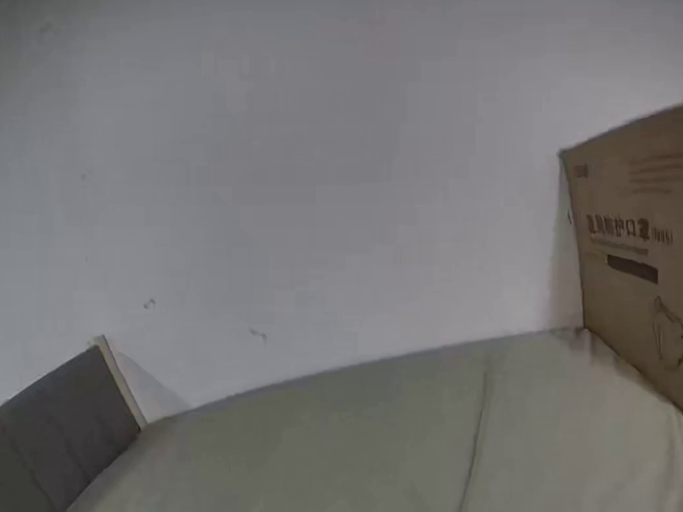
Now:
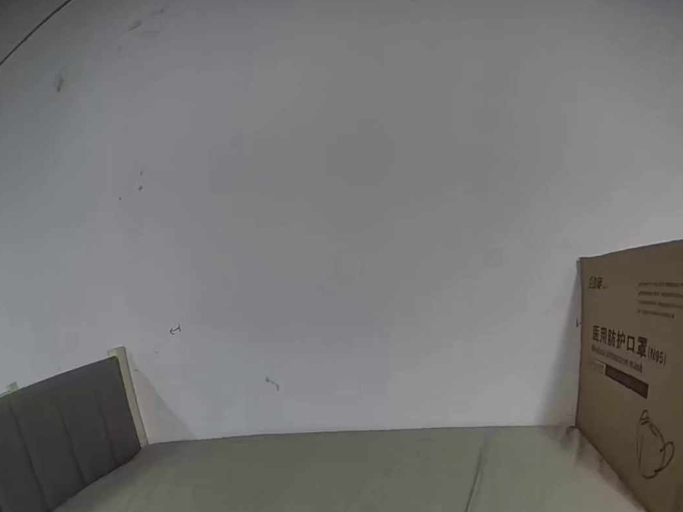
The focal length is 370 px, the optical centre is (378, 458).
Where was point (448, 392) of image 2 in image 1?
[443, 309]
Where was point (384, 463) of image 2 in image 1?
[384, 393]
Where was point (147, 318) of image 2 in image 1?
[119, 300]
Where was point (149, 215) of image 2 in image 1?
[98, 199]
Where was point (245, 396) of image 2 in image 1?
[232, 354]
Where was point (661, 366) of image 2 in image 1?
[668, 246]
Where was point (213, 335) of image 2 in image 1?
[187, 300]
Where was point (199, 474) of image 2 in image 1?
[198, 443]
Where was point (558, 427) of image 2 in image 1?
[565, 329]
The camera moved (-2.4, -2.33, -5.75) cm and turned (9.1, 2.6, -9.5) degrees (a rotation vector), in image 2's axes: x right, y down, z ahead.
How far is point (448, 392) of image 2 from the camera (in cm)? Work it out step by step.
Same point in image 1: (443, 309)
Lens distortion: too large to triangulate
Depth ≈ 105.4 cm
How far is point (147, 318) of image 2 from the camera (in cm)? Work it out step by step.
Same point in image 1: (119, 300)
Lens distortion: too large to triangulate
Depth ≈ 107.3 cm
